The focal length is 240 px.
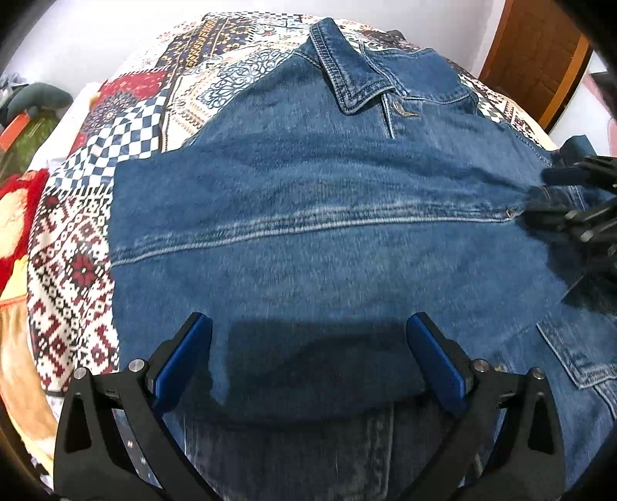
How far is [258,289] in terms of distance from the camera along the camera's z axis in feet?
0.39

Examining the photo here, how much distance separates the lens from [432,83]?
18.0 cm

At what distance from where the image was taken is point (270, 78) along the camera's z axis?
0.524ft

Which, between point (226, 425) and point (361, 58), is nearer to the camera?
point (226, 425)

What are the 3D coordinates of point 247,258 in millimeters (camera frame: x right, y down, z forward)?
(-34, 6, 126)

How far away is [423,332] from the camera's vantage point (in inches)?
3.48

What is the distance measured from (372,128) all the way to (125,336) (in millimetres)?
238

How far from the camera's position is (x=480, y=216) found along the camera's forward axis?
0.14 metres

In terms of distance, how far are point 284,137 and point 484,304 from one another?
0.559ft

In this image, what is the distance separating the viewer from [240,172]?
0.487 feet

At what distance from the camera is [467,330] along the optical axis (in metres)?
0.10

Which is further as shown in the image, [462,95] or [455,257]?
[462,95]

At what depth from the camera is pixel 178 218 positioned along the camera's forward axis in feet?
0.46

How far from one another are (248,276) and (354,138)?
12.0 centimetres

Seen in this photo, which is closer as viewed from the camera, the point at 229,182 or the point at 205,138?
the point at 229,182

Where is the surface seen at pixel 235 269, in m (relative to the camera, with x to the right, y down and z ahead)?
(-0.040, 0.012, 0.123)

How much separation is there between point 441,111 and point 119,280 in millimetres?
317
